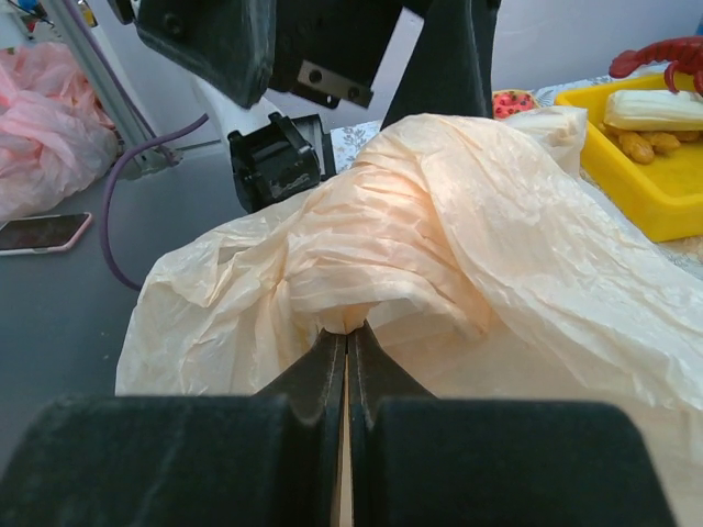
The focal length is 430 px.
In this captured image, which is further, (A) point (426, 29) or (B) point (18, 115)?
(B) point (18, 115)

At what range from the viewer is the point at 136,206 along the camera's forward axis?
647 mm

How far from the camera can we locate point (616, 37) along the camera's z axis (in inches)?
27.15

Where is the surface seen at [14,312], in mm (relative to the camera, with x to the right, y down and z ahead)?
(-414, 54, 524)

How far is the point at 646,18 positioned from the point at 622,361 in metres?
0.82

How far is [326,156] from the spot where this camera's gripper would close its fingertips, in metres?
0.54

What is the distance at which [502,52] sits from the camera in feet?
2.25

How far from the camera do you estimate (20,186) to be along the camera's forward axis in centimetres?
62.7

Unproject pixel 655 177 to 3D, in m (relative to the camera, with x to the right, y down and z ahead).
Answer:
(0.354, -0.106, 0.498)

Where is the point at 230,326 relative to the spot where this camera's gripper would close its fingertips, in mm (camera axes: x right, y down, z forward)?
(-36, -1, -17)

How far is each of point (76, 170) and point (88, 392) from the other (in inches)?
16.25

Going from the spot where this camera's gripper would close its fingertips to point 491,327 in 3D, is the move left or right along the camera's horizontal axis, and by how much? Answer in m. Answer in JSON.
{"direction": "right", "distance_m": 0.037}

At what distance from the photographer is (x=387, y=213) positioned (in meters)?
0.10

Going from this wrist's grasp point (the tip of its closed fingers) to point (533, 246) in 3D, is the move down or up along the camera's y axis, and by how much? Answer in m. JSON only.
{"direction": "up", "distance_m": 0.024}

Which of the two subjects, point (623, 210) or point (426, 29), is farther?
point (623, 210)

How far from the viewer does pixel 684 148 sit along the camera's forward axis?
1.716ft

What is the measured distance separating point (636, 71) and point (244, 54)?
65.8cm

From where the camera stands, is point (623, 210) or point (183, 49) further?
point (623, 210)

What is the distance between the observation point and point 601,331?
0.313 feet

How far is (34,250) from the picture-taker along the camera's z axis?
1.967 feet

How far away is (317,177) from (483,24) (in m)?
0.29

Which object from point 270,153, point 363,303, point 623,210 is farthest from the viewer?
point 623,210

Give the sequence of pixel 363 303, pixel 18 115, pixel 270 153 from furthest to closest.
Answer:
1. pixel 18 115
2. pixel 270 153
3. pixel 363 303

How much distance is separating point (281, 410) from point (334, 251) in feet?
0.21

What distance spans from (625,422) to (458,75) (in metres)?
0.15

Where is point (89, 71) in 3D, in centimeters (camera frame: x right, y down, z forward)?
(-37.9, -28.4, 61.6)

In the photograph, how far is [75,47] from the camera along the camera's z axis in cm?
59.6
